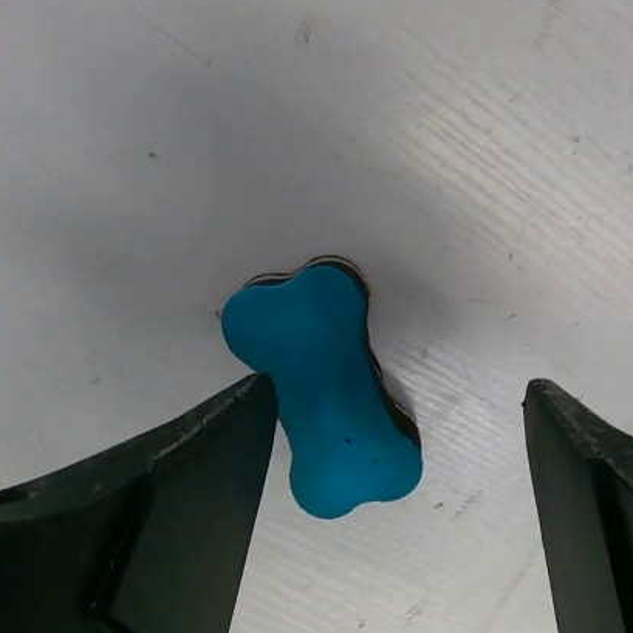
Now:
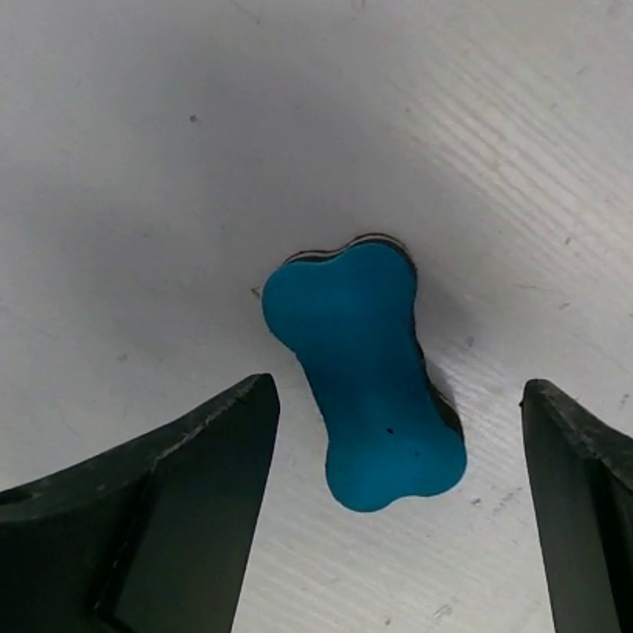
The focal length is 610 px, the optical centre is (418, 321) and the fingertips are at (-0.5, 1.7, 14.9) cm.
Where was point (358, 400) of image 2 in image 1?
[317, 412]
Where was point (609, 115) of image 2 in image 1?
[542, 138]
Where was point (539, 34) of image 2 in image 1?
[472, 66]
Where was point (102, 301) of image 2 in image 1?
[74, 328]
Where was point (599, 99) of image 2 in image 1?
[532, 124]
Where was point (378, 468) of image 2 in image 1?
[339, 476]
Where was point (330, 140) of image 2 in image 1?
[282, 170]
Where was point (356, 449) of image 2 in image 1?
[317, 459]
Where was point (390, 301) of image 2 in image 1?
[344, 319]
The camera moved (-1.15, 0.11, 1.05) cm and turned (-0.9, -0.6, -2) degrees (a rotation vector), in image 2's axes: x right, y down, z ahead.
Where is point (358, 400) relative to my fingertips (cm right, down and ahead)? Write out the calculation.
In image 1: (317, 412)
Lens distortion: small
Without the rotation = (317, 412) rotated by (0.9, 0.6, 2) degrees = (321, 399)
Disparity in x = 321 - 358 = -37 px
Pixels from centre = 321 - 418 = -97 px
Depth = (focal length · move right - pixels from centre · move ahead) / disparity = (610 · (-1.15) - (-97) · 1.05) / (-37) = (-701.5 - (-101.85)) / (-37) = -599.65 / (-37) = 16.2 cm
Right of the camera = (x - centre x) · depth / focal length = (358 - 418) · 16.2 / 610 = -1.6 cm
Down from the camera = (y - centre y) · depth / focal length = (400 - 321) · 16.2 / 610 = 2.1 cm
From the fingertips = (right, down, depth) - fingertips = (-1.6, 2.1, 16.2) - (-0.5, 1.7, 14.9) = (-1.1, 0.4, 1.3) cm
Between the fingers? maybe
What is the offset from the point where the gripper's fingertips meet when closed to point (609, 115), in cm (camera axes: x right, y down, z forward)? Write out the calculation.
In image 1: (542, 138)
Lens distortion: small
Without the rotation = (542, 138) rotated by (0.9, 0.6, 2) degrees = (556, 132)
Disparity in x = 556 - 609 = -53 px
Pixels from centre = 556 - 418 = 138 px
Depth = (focal length · move right - pixels from centre · move ahead) / disparity = (610 · (-1.15) - 138 · 1.05) / (-53) = (-701.5 - 144.9) / (-53) = -846.4 / (-53) = 16.0 cm
Right of the camera = (x - centre x) · depth / focal length = (609 - 418) · 16.0 / 610 = 5.0 cm
Down from the camera = (y - centre y) · depth / focal length = (115 - 321) · 16.0 / 610 = -5.4 cm
From the fingertips = (right, down, depth) - fingertips = (5.0, -5.4, 16.0) - (-0.5, 1.7, 14.9) = (5.5, -7.1, 1.1) cm
Between the fingers? no
